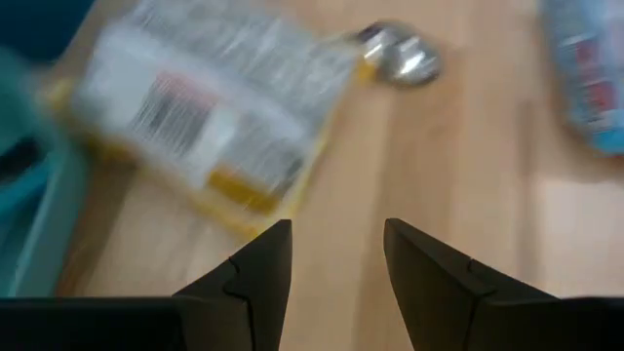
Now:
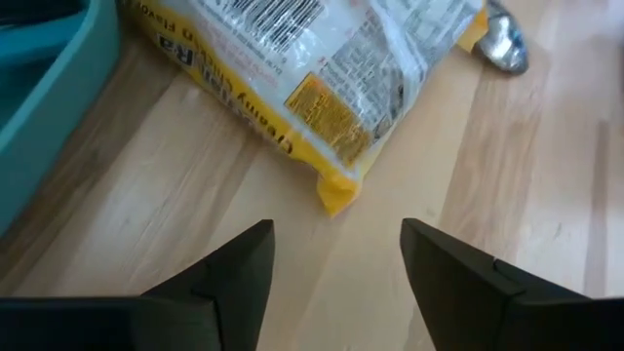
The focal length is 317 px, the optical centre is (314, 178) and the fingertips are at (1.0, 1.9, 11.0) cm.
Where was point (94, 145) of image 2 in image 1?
[83, 247]
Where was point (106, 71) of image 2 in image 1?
[79, 193]
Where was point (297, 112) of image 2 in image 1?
[215, 191]
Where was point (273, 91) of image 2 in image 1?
[194, 180]
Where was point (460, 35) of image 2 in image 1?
[343, 85]
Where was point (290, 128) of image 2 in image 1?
[212, 203]
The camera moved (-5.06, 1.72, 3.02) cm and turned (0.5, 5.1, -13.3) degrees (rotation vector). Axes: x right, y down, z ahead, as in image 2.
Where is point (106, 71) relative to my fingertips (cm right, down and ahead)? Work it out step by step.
Same point in image 1: (79, 193)
Lens distortion: small
With the camera's turn undone = (79, 193) rotated by (-0.5, -5.1, 13.3) degrees = (35, 135)
Shift in x = 35 - 106 = -71 px
Pixels from centre = 35 - 314 = -279 px
Depth = (focal length * move right - pixels from centre * move ahead) / shift = (317 * (-5.06) - (-279) * 3.02) / (-71) = (-1604.02 - (-842.58)) / (-71) = -761.44 / (-71) = 10.7 cm
Right of the camera = (x - centre x) * depth / focal length = (106 - 314) * 10.7 / 317 = -7.0 cm
Down from the camera = (y - centre y) * depth / focal length = (71 - 178) * 10.7 / 317 = -3.6 cm
Offset = (right, down, depth) - fingertips = (-7.0, -3.6, 10.7) - (1.0, 1.9, 11.0) = (-8.0, -5.5, -0.3) cm
If I closed now, would that point be between the fingertips? no
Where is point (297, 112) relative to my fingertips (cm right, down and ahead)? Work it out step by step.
Same point in image 1: (215, 191)
Lens distortion: small
With the camera's turn undone = (215, 191) rotated by (-0.5, -5.1, 13.3) degrees = (183, 167)
Shift in x = 183 - 297 = -114 px
Pixels from centre = 183 - 314 = -131 px
Depth = (focal length * move right - pixels from centre * move ahead) / shift = (317 * (-5.06) - (-131) * 3.02) / (-114) = (-1604.02 - (-395.62)) / (-114) = -1208.4 / (-114) = 10.6 cm
Right of the camera = (x - centre x) * depth / focal length = (297 - 314) * 10.6 / 317 = -0.6 cm
Down from the camera = (y - centre y) * depth / focal length = (112 - 178) * 10.6 / 317 = -2.2 cm
Offset = (right, down, depth) - fingertips = (-0.6, -2.2, 10.6) - (1.0, 1.9, 11.0) = (-1.6, -4.1, -0.4) cm
If I closed now, would that point be between the fingertips? no
